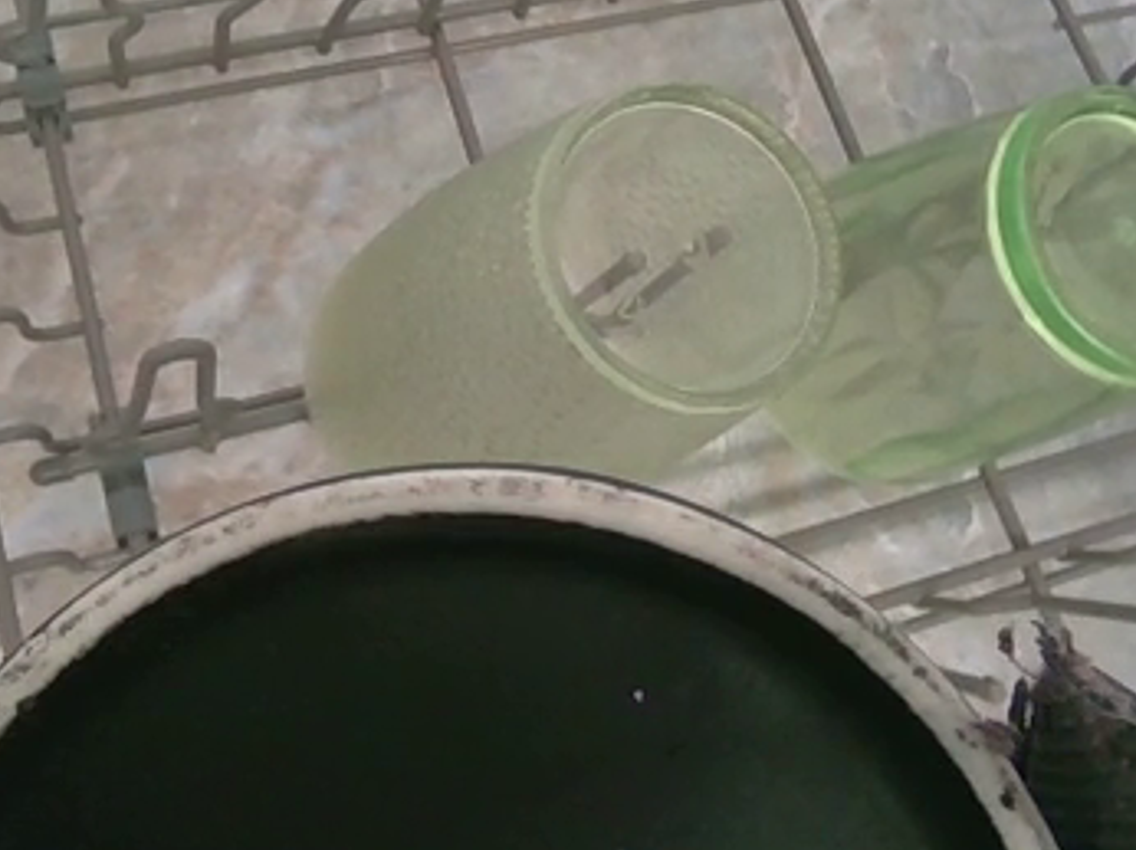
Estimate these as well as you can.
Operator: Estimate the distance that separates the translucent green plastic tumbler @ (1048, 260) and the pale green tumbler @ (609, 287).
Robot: 4.1 inches
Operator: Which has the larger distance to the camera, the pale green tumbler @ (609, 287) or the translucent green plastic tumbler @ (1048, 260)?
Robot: the translucent green plastic tumbler
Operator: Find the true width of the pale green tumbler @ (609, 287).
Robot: 2.5 inches
